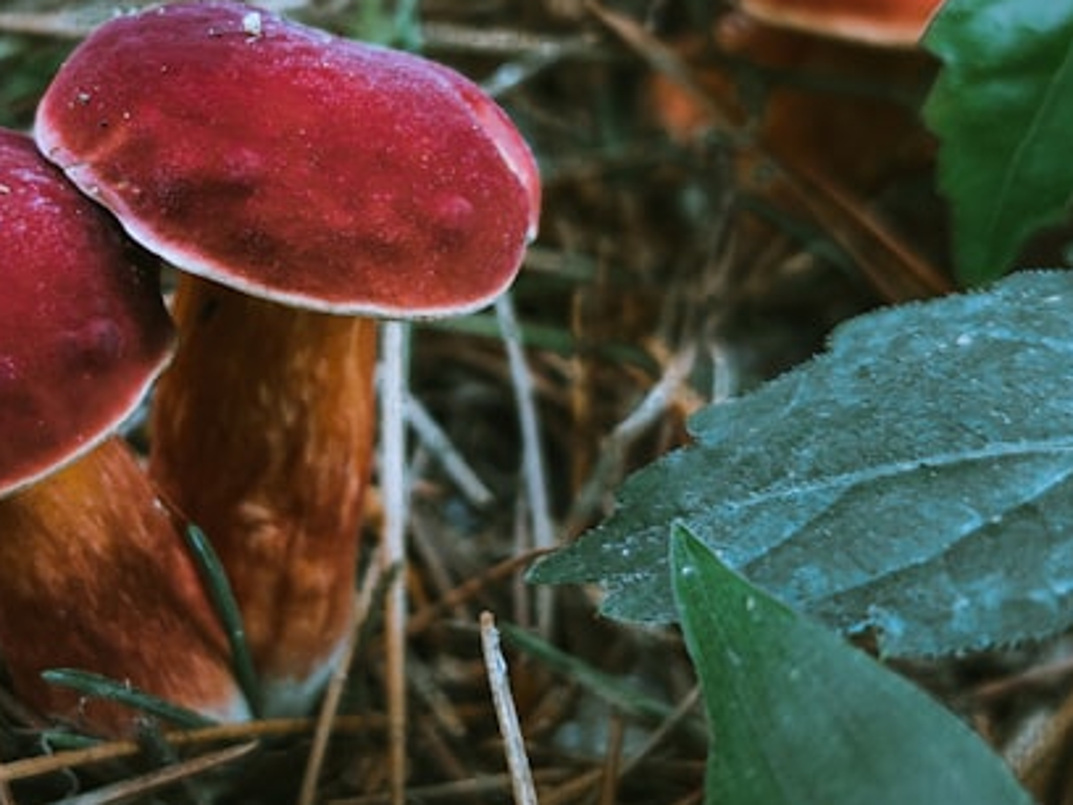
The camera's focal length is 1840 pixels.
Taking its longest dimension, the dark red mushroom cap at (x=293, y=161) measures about 4.4 cm.
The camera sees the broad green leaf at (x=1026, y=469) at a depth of 14.9 cm.
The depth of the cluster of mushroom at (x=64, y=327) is 15.6 cm.
